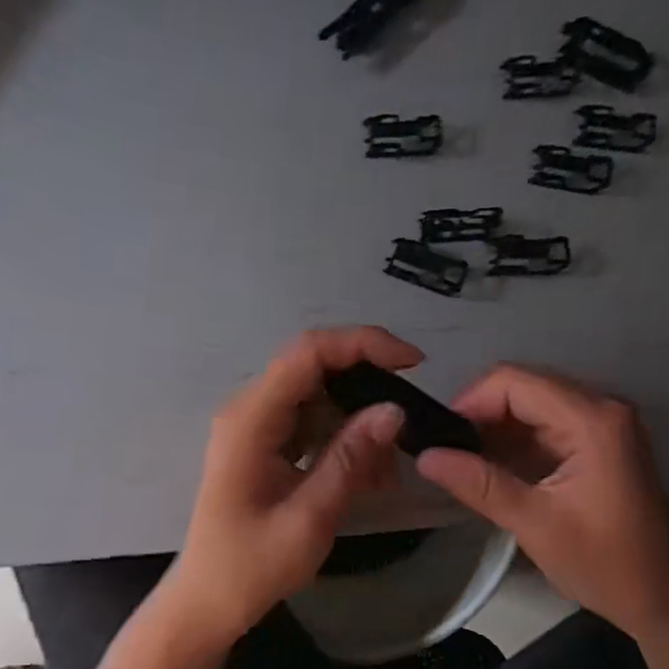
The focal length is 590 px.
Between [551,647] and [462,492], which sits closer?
[462,492]

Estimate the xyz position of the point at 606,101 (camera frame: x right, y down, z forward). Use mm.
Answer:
(146, -125, 319)

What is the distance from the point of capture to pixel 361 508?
30.1cm

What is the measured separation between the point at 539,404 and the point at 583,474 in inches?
1.12

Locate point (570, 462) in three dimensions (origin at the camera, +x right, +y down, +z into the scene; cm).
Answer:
(8.5, 4.6, 21.3)

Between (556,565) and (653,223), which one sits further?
(653,223)

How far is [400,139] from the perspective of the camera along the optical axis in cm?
30.3

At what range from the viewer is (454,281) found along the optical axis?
11.80 inches

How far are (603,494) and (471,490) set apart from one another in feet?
0.150

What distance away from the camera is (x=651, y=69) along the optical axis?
31.6 cm

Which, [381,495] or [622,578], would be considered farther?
[381,495]

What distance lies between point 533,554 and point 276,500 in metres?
0.099

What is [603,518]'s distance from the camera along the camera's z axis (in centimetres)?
20.9

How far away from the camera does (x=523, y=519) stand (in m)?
0.223

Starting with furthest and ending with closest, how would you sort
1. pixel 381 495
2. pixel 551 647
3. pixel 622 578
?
pixel 551 647, pixel 381 495, pixel 622 578

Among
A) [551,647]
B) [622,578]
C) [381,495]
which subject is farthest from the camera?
[551,647]

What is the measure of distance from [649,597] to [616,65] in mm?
265

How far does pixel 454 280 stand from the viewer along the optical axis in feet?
0.983

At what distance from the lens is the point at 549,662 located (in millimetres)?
415

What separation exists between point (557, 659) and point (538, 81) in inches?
14.80

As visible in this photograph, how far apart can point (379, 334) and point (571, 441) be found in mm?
79

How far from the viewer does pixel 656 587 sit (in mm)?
209

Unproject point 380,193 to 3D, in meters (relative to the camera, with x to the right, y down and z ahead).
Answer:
(0.030, -0.092, 0.388)
